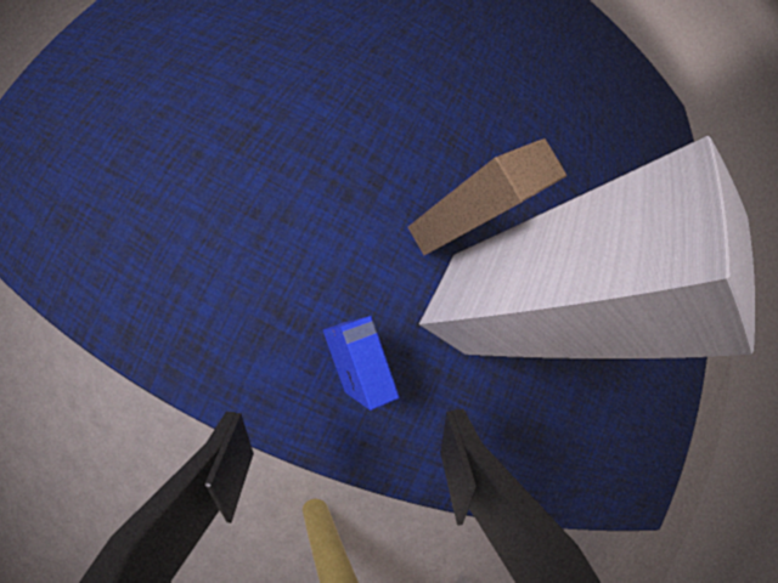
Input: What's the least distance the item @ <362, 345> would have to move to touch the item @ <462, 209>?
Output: 7.4 cm
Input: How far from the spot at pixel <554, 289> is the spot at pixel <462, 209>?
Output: 7.7 cm
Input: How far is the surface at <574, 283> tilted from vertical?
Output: 0 deg
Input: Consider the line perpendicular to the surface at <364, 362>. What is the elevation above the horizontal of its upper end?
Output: 90 deg
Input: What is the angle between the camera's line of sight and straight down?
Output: 21 deg
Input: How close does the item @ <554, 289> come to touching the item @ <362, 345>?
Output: 4.8 cm
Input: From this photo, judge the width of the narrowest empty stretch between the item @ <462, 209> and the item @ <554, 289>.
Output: 1.1 cm
